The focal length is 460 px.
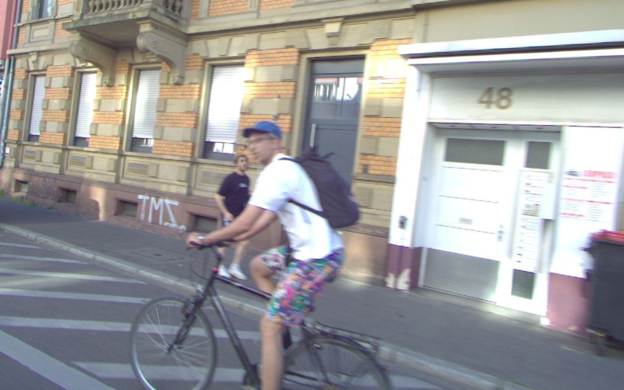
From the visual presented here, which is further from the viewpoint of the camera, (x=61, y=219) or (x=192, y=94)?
(x=61, y=219)

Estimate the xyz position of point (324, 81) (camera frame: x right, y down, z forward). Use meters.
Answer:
(0.23, -2.15, 9.11)

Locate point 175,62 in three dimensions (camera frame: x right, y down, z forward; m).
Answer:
(-2.96, -2.76, 9.70)

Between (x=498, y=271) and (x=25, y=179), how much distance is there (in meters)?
12.6

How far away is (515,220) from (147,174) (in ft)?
25.3

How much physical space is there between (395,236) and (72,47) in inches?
332

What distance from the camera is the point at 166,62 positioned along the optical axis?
31.8 ft

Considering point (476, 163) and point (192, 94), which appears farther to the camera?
point (192, 94)

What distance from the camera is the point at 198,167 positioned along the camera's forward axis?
9820 mm

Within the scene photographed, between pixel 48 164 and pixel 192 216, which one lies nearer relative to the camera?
pixel 192 216

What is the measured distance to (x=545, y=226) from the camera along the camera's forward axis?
701cm

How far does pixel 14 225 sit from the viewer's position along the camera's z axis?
907cm

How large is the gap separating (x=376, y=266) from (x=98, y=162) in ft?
25.0

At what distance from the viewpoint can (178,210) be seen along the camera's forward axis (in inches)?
382

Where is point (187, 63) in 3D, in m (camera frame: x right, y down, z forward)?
(-2.75, -2.79, 9.92)

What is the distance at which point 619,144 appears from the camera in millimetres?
6210

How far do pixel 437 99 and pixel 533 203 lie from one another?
6.55 feet

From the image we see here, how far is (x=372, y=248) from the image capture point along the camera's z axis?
2600 mm

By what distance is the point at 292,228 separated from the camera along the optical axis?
2.80 meters

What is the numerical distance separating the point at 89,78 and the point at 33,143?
3.15 metres

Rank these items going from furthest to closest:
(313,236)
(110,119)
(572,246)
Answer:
(110,119)
(572,246)
(313,236)

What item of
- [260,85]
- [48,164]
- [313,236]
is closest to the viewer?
[313,236]

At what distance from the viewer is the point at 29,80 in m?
13.3
